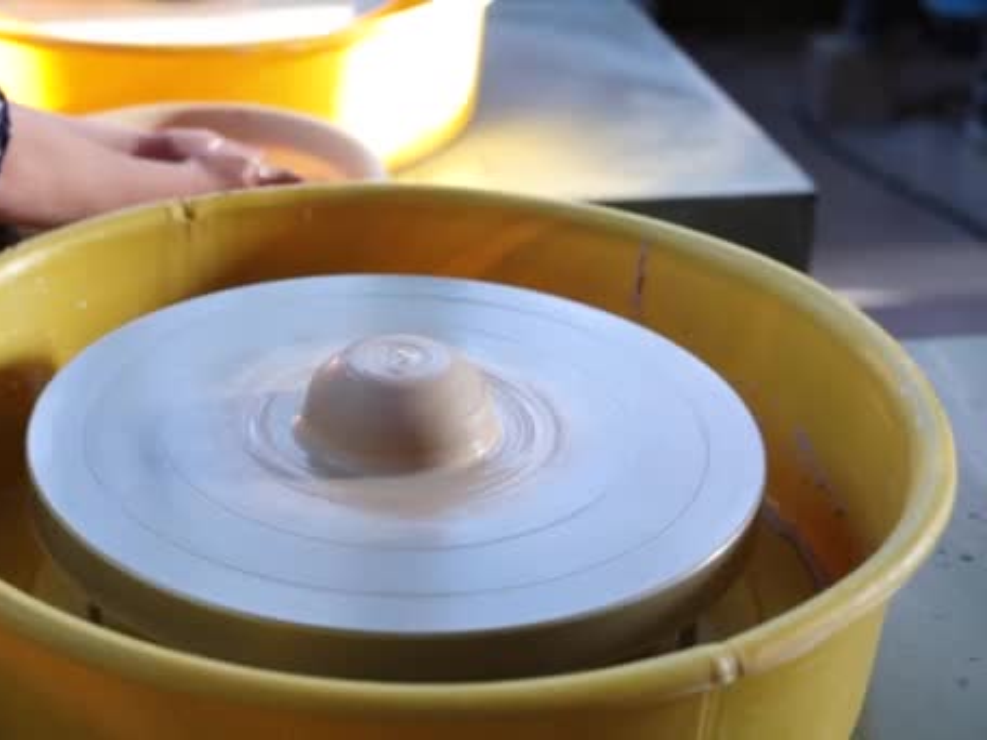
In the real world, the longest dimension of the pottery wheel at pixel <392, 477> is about 11.6 in.
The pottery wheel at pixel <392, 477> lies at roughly 36.1 in from the camera.
